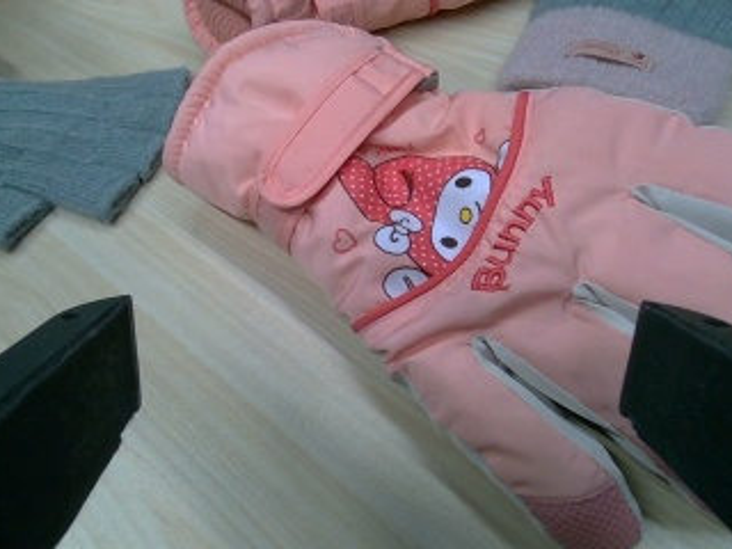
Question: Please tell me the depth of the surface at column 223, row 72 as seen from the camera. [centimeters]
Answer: 16.6 cm

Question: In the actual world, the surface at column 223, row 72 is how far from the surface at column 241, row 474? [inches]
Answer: 5.1 in

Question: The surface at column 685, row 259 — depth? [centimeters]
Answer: 12.4 cm

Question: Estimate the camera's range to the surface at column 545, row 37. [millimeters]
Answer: 209 mm

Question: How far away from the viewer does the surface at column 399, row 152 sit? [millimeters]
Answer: 158 mm

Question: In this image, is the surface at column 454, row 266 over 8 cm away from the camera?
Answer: yes

